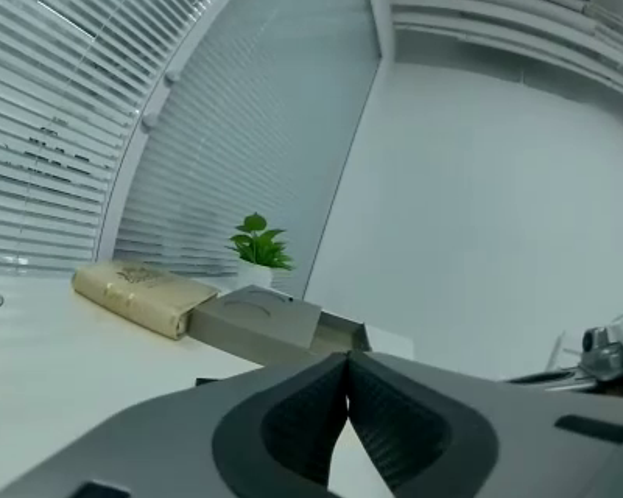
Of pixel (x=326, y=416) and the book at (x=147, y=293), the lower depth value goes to pixel (x=326, y=416).
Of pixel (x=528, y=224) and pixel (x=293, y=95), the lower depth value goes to pixel (x=293, y=95).
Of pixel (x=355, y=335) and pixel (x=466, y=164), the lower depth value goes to pixel (x=355, y=335).
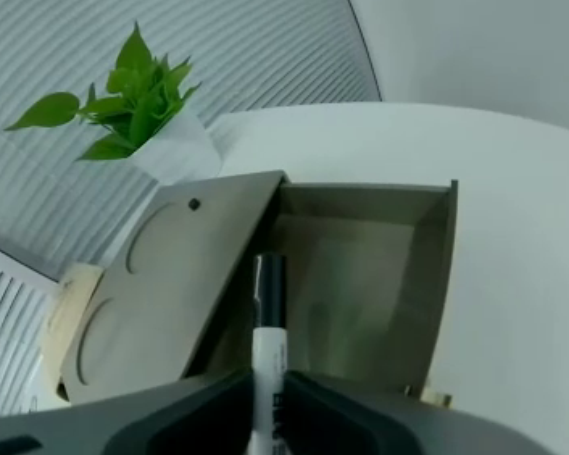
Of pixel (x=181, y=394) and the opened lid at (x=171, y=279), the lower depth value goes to pixel (x=181, y=394).
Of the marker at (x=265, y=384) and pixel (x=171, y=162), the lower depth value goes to the marker at (x=265, y=384).
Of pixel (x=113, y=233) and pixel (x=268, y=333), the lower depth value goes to pixel (x=268, y=333).
